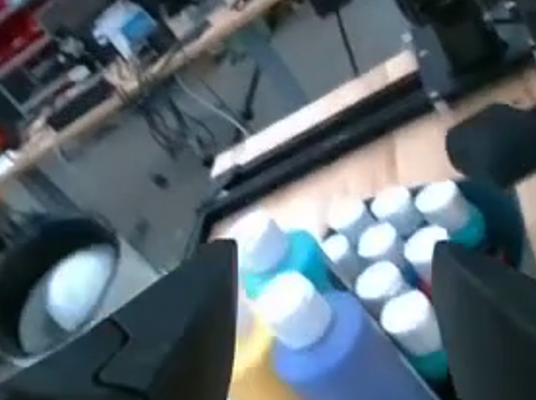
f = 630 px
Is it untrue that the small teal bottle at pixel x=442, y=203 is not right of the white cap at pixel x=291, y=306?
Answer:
yes
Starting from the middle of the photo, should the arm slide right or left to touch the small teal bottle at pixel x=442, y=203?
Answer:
right
